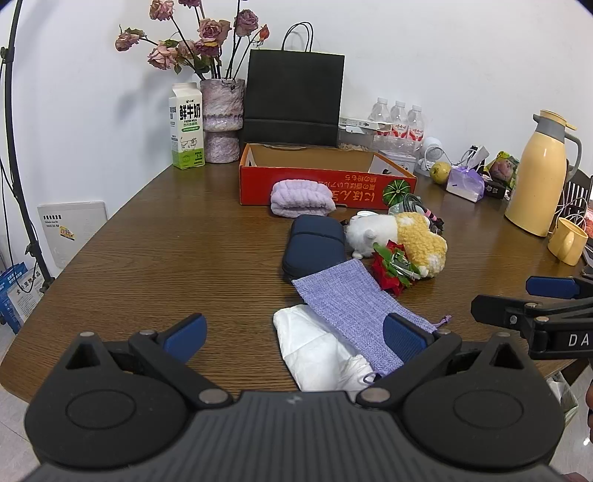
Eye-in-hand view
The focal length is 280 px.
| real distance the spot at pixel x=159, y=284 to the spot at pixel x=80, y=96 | 91 centimetres |
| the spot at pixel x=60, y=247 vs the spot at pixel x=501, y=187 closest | the spot at pixel x=501, y=187 |
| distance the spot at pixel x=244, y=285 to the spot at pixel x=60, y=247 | 118 centimetres |
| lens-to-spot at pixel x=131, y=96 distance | 69 centimetres |
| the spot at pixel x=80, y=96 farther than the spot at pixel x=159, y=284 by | 36 centimetres |
